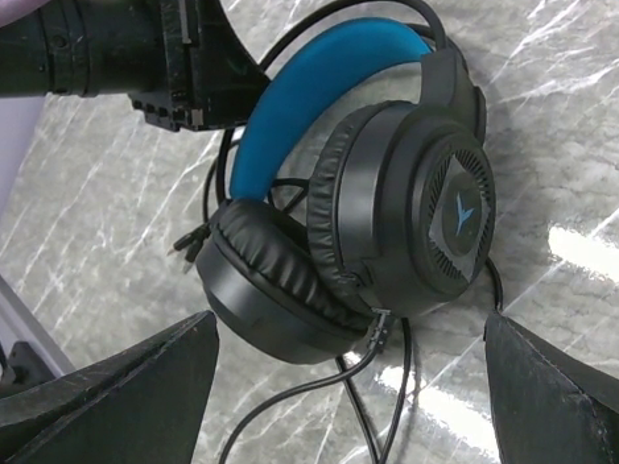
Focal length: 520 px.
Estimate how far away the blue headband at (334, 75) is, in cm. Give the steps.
Actual span ≈ 13.9 cm
Edge pixels: (234, 166), (396, 21)
Span in pixels = √((396 − 234)² + (166 − 21)²) = 217 px
Distance = focal length × actual span / span in pixels = 520 × 13.9 / 217 = 33.3 cm
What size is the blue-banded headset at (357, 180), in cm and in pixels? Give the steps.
Actual span ≈ 16.0 cm
Edge pixels: (196, 260), (485, 118)
Span in pixels = √((485 − 196)² + (260 − 118)²) = 322 px
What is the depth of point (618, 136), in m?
0.253
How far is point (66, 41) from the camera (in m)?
0.254
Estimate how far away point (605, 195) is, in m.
0.252
